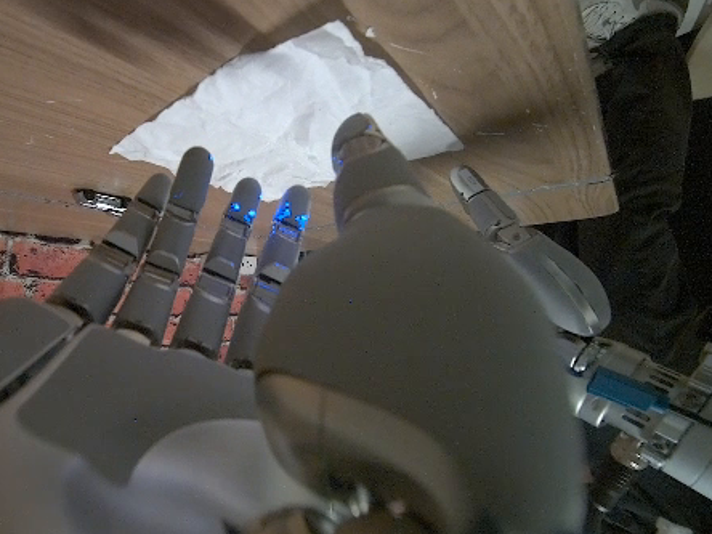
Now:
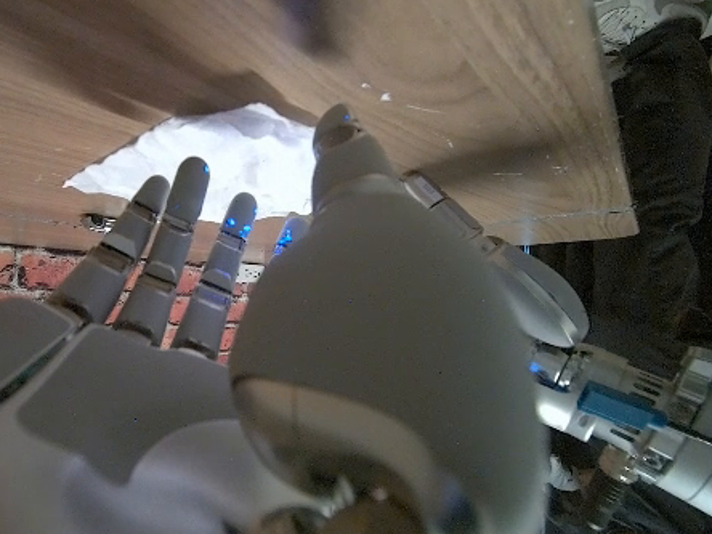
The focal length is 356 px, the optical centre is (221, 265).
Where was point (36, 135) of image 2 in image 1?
[27, 83]
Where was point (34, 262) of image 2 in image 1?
[25, 249]
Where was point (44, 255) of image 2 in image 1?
[35, 243]
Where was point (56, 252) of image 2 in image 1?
[48, 240]
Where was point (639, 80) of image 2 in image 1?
[619, 74]
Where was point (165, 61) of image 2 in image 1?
out of view
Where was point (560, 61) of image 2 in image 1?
out of view
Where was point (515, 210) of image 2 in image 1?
[499, 181]
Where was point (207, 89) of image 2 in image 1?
[197, 22]
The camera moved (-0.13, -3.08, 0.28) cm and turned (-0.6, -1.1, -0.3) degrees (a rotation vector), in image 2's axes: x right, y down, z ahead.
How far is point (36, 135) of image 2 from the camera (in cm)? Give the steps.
In image 1: (27, 83)
Lens distortion: small, but non-square pixels can throw off triangulation
Depth: about 20.3 cm
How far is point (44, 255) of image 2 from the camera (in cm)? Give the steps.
In image 1: (35, 243)
Lens distortion: small
Without the rotation = (35, 243) rotated by (0.6, 1.1, 0.3) degrees = (44, 239)
Parallax in y = 239 - 255 = -16 px
Pixels from centre = 239 - 265 = -26 px
Depth = (focal length * move down - pixels from centre * move ahead) / parallax = (356 * (-3.08) - (-26) * 0.28) / (-16) = (-1096.48 - (-7.28)) / (-16) = -1089.2 / (-16) = 68.1 cm
